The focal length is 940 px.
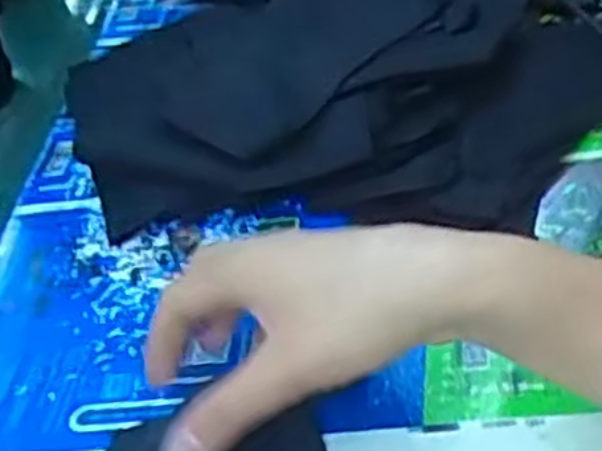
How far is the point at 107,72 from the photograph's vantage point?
25.75 inches

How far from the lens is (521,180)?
49.3 centimetres

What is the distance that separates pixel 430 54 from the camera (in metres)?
0.527

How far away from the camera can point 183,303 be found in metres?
0.393

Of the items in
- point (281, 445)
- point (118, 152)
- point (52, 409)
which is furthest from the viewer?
point (118, 152)

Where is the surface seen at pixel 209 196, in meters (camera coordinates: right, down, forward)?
(-0.046, -0.015, 0.524)

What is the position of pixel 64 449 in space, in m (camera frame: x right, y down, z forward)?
(-0.100, 0.098, 0.432)

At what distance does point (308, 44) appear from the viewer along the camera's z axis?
1.784 feet

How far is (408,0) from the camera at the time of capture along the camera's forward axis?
559 millimetres

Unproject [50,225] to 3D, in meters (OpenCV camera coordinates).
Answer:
(-0.132, 0.002, 0.553)

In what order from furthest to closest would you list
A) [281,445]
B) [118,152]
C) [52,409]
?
[118,152] → [52,409] → [281,445]

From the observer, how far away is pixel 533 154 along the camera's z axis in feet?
1.638

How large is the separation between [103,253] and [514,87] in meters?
0.238

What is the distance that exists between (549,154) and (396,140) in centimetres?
8.4

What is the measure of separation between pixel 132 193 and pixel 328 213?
104 millimetres

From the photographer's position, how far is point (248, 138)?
51.8cm

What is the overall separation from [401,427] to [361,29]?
242 mm

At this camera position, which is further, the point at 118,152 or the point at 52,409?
the point at 118,152

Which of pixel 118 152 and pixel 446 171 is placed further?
pixel 118 152

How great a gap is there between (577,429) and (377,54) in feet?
0.809

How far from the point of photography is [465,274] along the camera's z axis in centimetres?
32.9

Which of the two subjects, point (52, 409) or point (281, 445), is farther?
point (52, 409)
